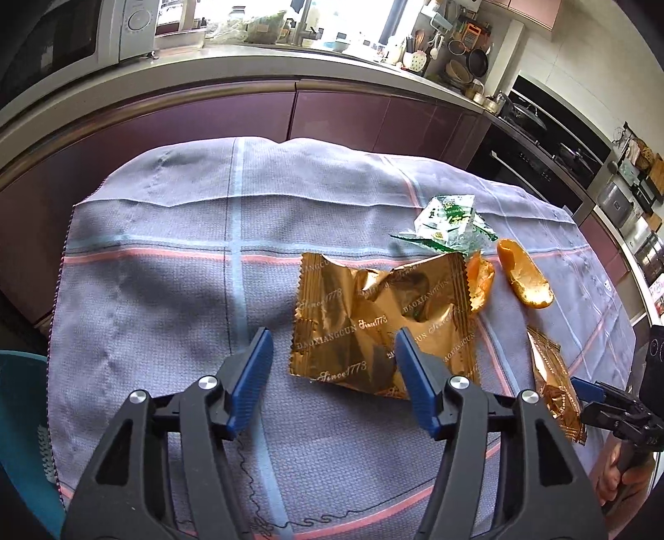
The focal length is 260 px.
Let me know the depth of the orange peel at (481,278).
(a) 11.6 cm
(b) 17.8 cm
b
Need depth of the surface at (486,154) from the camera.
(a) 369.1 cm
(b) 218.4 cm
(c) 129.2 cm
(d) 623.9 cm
c
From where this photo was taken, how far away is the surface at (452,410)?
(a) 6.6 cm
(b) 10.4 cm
a
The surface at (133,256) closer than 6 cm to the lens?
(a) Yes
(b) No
b
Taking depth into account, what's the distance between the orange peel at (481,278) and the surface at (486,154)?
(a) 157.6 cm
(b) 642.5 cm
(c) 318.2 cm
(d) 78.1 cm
a
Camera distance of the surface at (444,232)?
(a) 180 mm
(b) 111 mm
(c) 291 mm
a
